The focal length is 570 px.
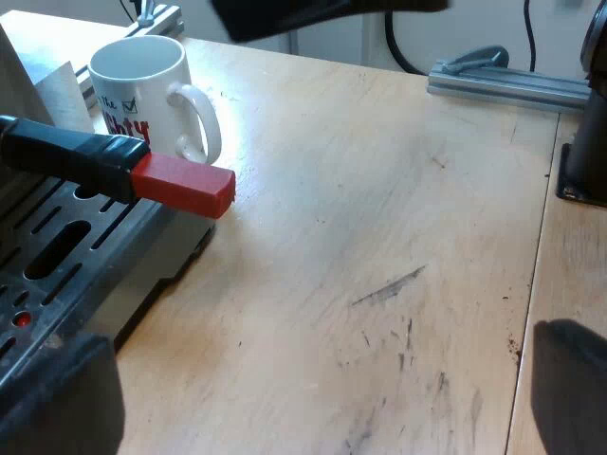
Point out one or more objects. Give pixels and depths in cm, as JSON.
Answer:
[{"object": "wooden table", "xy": [379, 237], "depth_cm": 46.0}]

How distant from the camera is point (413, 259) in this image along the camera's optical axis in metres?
0.441

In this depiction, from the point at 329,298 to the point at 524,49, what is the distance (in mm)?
1110

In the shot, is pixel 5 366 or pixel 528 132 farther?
pixel 528 132

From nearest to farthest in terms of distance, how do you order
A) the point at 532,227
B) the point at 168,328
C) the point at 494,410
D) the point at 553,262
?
the point at 494,410, the point at 168,328, the point at 553,262, the point at 532,227

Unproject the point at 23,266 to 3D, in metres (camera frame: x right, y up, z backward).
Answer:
(-0.182, -0.016, -0.366)

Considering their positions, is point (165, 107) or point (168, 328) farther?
point (165, 107)

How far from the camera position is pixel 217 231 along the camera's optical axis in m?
0.469

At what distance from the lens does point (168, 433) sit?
34.4 cm

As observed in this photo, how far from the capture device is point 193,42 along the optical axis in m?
0.718

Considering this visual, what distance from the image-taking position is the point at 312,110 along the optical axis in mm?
597

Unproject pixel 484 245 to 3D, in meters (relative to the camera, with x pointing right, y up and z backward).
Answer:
(0.135, -0.003, -0.449)

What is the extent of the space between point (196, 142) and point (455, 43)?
3.325 feet

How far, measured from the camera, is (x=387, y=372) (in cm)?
37.0

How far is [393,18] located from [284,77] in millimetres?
830

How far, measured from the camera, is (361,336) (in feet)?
1.281

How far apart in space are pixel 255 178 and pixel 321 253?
113mm

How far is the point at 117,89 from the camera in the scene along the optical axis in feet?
1.526
